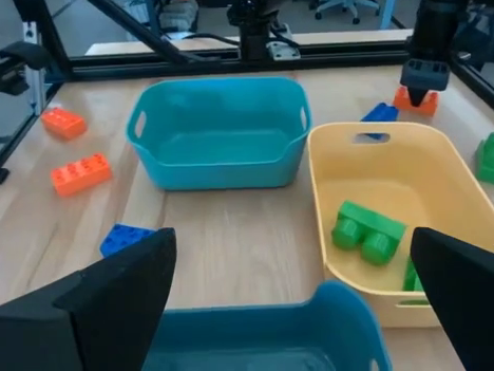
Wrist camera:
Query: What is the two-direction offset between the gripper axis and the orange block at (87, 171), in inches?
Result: Shift 8.6 in left and 2.9 in down.
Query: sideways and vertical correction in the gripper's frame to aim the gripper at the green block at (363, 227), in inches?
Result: Move 3.3 in right and 3.8 in down.
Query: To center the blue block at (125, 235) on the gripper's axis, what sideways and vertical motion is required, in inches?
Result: Shift 5.6 in left and 4.3 in down.
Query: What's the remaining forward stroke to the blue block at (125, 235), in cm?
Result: 19.3 cm in the pointing direction.
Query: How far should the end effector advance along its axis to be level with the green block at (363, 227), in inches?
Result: Still 7.4 in.
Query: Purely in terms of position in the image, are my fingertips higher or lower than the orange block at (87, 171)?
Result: In the image, the fingertips appear lower than the orange block at (87, 171).
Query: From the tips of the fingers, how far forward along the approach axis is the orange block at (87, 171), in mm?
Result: Something like 283 mm.
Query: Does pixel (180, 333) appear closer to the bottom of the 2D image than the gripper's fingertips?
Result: Yes.
